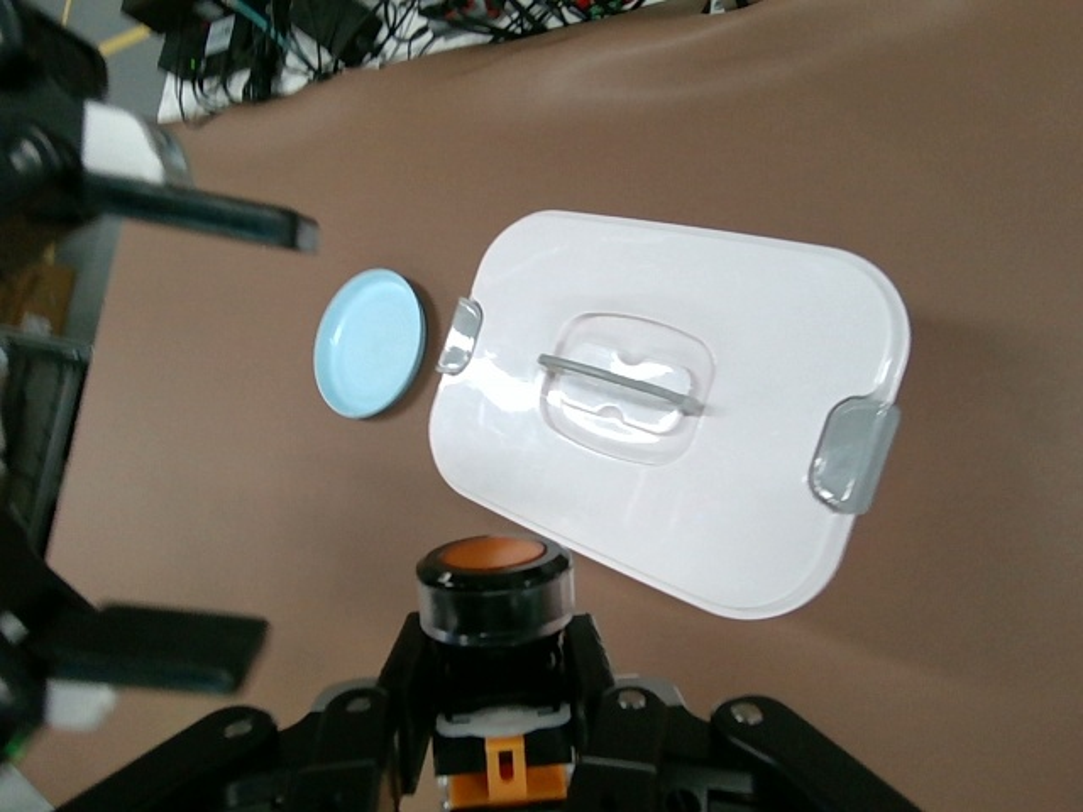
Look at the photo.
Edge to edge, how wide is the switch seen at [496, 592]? I'd put it at 3.3 cm.
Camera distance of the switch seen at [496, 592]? Depth: 13.1 cm.
